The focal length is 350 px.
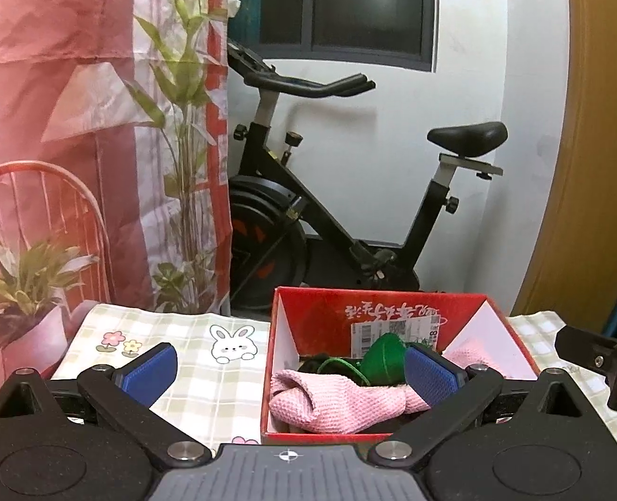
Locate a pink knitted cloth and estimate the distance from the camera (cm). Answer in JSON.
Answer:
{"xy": [333, 406], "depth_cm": 27.8}

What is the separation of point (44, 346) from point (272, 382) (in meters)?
0.418

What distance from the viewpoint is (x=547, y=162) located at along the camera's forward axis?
78.1 centimetres

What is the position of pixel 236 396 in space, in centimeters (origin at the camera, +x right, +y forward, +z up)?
(-9.5, 43.5, -19.6)

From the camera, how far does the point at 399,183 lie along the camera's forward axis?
4.318ft

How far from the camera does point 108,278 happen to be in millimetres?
613

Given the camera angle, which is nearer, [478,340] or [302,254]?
[478,340]

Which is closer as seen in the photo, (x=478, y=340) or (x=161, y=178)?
(x=478, y=340)

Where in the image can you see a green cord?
(347, 363)

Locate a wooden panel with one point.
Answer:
(603, 133)

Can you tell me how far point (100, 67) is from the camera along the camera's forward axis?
465 mm

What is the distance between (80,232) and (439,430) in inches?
24.35

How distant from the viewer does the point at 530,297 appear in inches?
29.42

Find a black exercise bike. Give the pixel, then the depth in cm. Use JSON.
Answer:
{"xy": [311, 211], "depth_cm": 115.4}

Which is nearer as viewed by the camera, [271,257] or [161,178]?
[161,178]

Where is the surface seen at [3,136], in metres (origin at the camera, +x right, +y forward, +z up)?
(-0.405, 0.319, 0.160)

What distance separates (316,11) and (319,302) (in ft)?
4.303

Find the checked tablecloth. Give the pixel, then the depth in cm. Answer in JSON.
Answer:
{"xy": [201, 369], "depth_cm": 47.3}

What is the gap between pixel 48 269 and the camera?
0.446 metres

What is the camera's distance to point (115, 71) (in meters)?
0.506

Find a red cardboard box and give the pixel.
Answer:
(284, 321)

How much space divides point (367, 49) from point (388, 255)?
883 millimetres

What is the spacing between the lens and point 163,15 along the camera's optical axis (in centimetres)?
57.9
